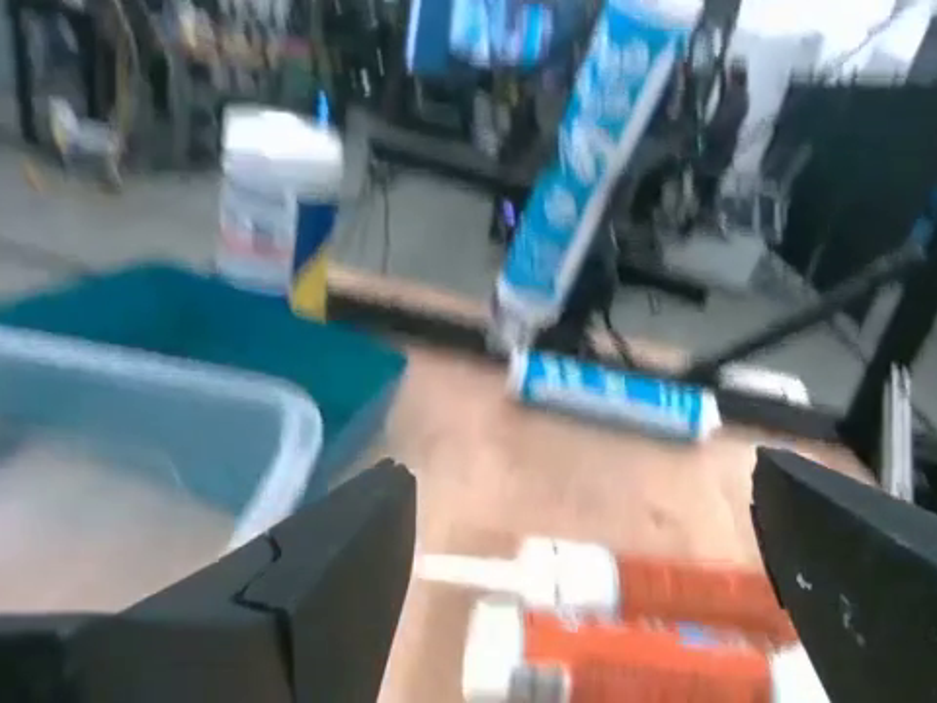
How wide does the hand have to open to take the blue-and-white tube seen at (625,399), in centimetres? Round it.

~5cm

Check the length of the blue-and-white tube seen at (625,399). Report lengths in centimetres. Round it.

~22cm

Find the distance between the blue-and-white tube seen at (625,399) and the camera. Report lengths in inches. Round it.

~25in

